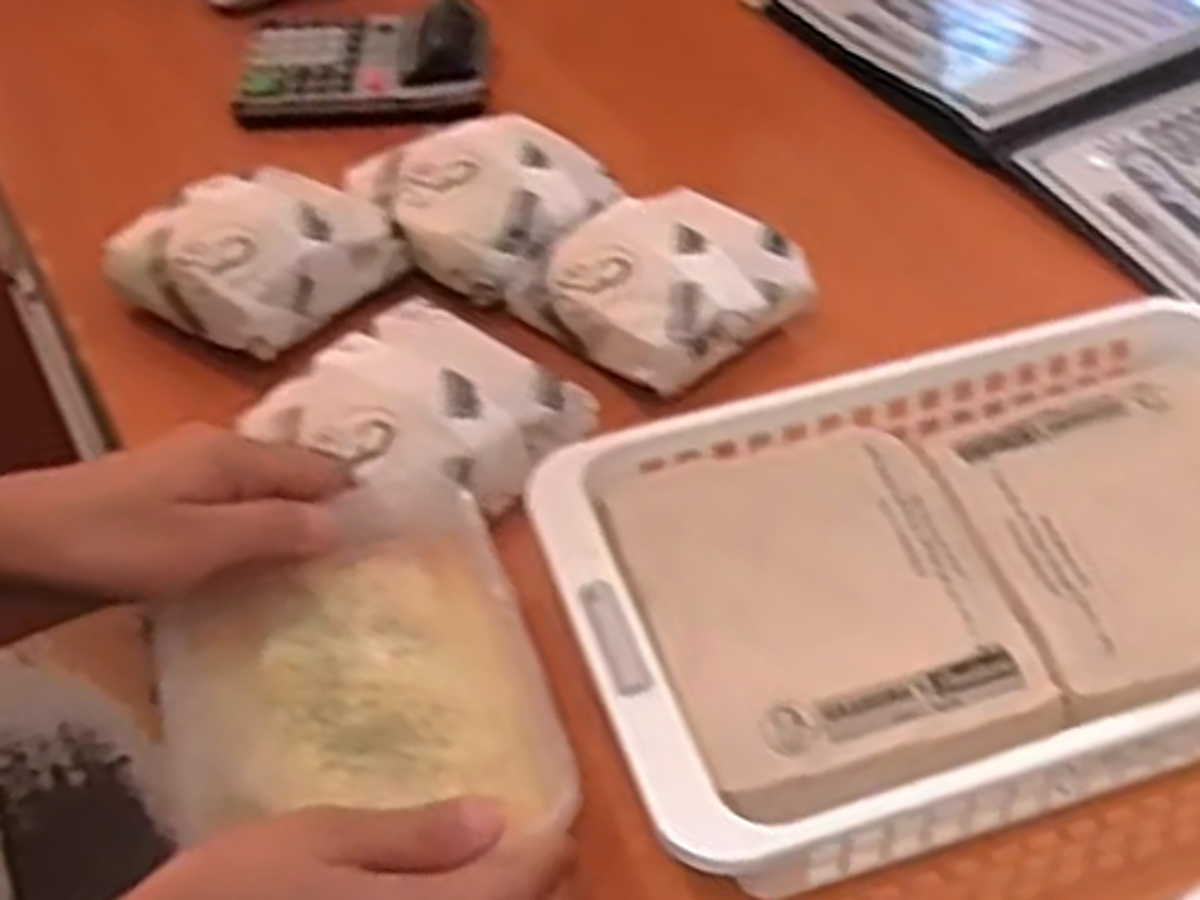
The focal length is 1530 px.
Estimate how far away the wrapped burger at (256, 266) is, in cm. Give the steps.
Edges: (157, 320), (353, 194)
Real span ≈ 10.6 cm
Span in pixels = √((353 − 157)² + (320 − 194)²) = 233 px
Distance from the camera = focal length × real span ÷ span in pixels = 1530 × 10.6 ÷ 233 = 69.6 cm
